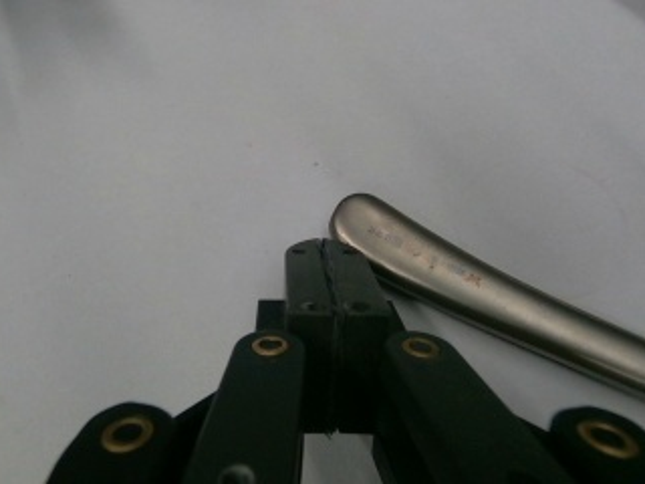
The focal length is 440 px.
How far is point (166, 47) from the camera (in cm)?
15.5
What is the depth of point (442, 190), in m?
0.11
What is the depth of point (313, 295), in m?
0.08
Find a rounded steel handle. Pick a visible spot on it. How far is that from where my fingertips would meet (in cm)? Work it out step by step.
Where the fingertips would meet: pixel (309, 275), depth ≈ 11.2 cm
Rounded steel handle: pixel (496, 297), depth ≈ 9.9 cm
Ahead = object depth − fingertip depth = 9.9 − 11.2 = -1.3 cm
Right of the fingertips ≈ 4.1 cm
Down from the fingertips ≈ 0.4 cm
Total distance = √(ahead² + right² + down²) = √((-1.3)² + 4.1² + 0.4²) = 4.3 cm
